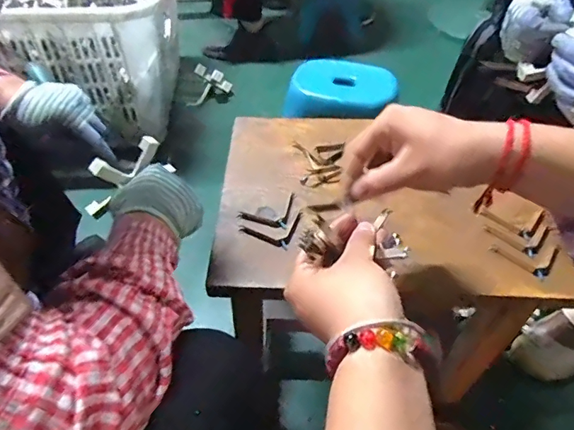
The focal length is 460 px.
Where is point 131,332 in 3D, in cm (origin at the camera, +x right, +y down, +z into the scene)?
(-10.7, 8.0, 31.1)

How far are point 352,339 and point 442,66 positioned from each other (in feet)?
5.331

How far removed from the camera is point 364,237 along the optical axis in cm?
36.9

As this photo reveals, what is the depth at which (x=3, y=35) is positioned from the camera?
93.2 centimetres

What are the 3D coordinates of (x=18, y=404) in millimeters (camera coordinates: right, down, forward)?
(-138, 97, 231)

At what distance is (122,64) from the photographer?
1.021 metres

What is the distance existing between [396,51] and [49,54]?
1188 millimetres

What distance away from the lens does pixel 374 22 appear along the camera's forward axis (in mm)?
1684

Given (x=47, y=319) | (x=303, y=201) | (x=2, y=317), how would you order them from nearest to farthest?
(x=2, y=317) < (x=47, y=319) < (x=303, y=201)

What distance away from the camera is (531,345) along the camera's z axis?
0.816 metres

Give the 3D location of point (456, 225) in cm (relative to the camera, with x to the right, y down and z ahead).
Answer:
(19.6, 1.3, 53.8)

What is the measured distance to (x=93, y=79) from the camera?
1.032 m

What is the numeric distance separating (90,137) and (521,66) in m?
0.541

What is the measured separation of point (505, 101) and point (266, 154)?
0.411 m

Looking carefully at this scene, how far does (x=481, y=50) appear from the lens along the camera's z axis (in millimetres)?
728

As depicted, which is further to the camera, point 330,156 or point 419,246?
point 330,156

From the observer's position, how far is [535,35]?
1.821 feet

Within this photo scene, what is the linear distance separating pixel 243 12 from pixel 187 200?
1166 mm

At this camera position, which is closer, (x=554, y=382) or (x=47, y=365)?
(x=47, y=365)

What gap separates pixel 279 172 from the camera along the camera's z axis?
23.14 inches

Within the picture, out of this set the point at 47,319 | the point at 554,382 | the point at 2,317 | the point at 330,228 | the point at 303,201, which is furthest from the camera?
the point at 554,382

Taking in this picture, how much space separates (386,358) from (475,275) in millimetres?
268

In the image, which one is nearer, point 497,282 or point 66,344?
point 66,344
